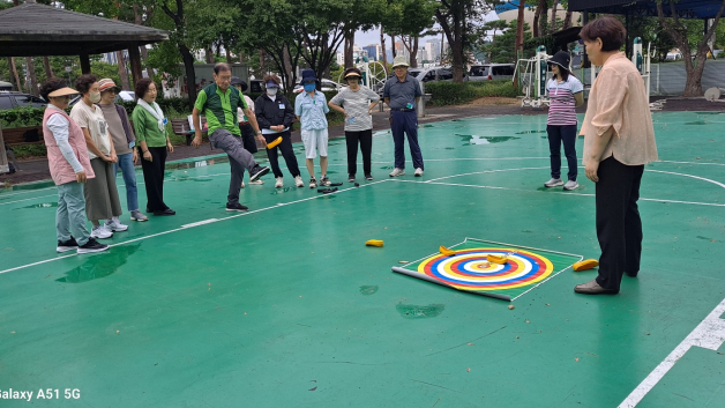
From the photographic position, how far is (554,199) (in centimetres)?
793

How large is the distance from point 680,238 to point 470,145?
850cm

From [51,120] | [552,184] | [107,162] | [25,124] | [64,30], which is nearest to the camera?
[51,120]

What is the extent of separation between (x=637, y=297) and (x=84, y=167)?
5325 millimetres

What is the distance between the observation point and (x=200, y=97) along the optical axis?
813cm

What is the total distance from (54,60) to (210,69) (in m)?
21.6

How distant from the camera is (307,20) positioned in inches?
802

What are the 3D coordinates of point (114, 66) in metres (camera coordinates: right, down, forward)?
(-23.39, -12.99, 59.24)

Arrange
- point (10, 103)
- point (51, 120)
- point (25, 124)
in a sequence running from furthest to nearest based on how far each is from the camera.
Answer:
point (10, 103)
point (25, 124)
point (51, 120)

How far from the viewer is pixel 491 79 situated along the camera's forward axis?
1341 inches

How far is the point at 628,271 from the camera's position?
4898 mm

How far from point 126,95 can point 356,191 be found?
19.2m

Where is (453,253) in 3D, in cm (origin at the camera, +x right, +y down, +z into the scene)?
(85, 46, 581)

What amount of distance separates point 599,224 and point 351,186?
18.6ft

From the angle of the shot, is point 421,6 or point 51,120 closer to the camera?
point 51,120

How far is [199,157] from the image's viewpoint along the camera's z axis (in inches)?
615

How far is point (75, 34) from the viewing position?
536 inches

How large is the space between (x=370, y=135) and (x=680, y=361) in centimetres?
707

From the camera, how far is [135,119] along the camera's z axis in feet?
25.9

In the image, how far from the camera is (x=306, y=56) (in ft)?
92.8

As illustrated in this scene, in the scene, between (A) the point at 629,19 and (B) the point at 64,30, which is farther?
(A) the point at 629,19

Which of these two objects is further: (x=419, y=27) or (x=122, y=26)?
(x=419, y=27)

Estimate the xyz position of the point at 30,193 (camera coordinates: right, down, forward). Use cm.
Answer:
(-599, -19, 1134)
